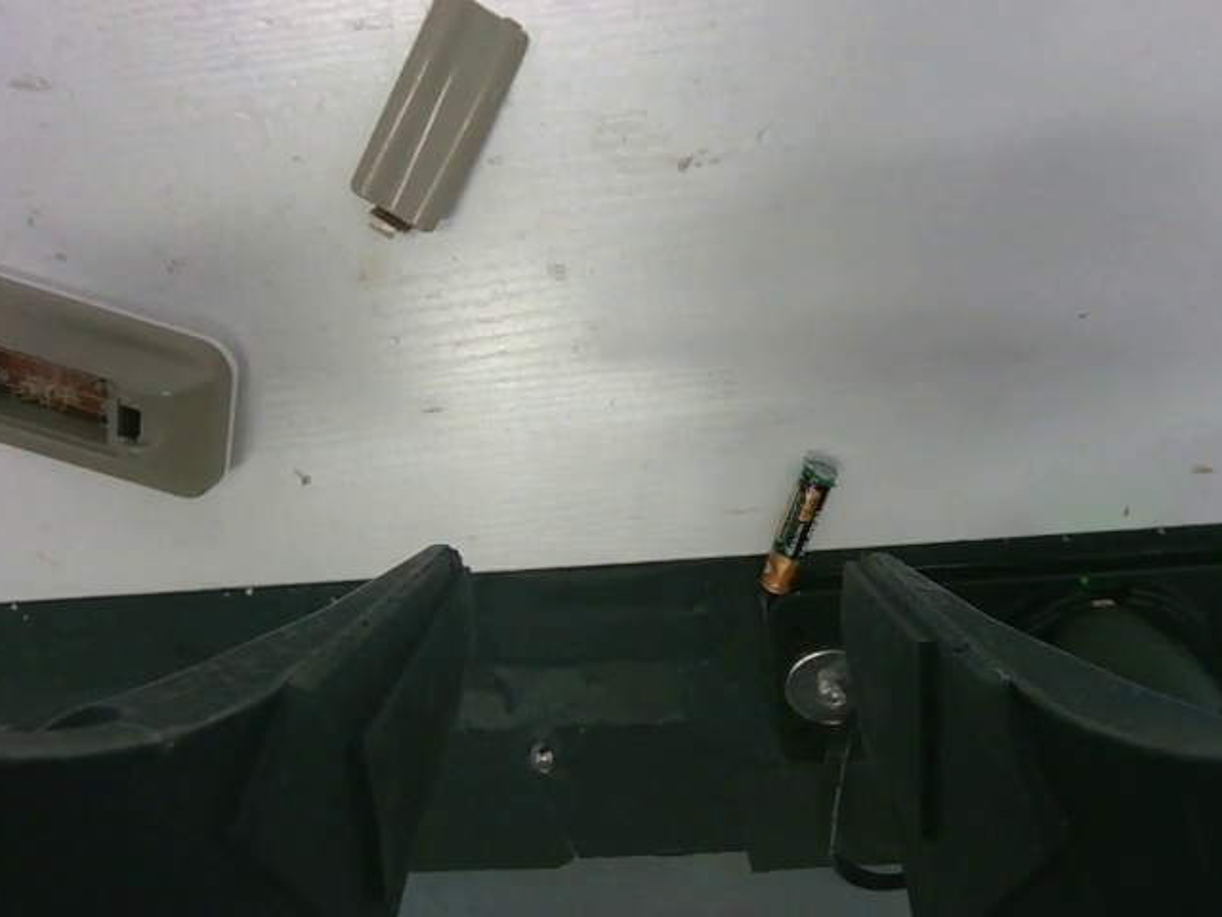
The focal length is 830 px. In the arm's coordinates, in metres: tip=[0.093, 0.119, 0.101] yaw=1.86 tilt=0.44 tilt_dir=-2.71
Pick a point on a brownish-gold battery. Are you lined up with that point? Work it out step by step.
Brownish-gold battery: pixel (816, 482)
Where the gripper would land: (681, 375)
Gap right in the image ≈ 0.040 m
Gap up in the image ≈ -0.030 m
Image right, in the arm's axes = (cos(yaw), sin(yaw)) = (cos(1.86), sin(1.86)) = (-0.285, 0.958)
Image up, in the arm's axes = (-sin(yaw), cos(yaw)) = (-0.958, -0.285)
Move = gap right × image right + gap up × image up = 0.040 × (-0.285, 0.958) + (-0.030) × (-0.958, -0.285) = (0.017, 0.047) m
Goal = tip + move = (0.093, 0.119) + (0.017, 0.047) = (0.110, 0.166) m
Distance to move = √(0.017² + 0.047²) = 0.050 m
Lined up (within 0.02 m)? 0.050 ≥ 0.02, so no
